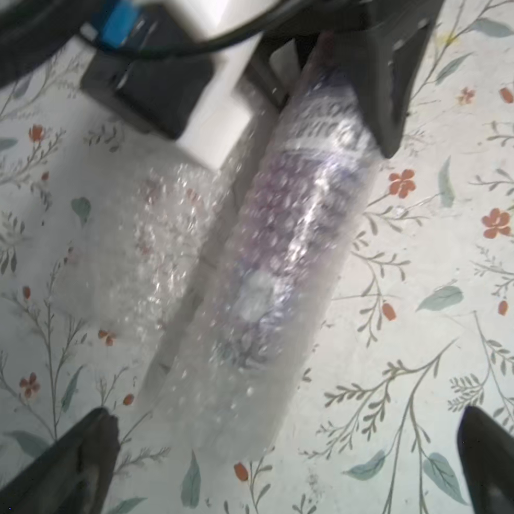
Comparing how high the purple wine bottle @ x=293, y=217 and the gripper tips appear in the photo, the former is higher.
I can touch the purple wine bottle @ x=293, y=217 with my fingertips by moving 0.2 inches to the right, 0.6 inches up and 3.6 inches forward.
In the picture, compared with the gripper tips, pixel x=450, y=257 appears higher.
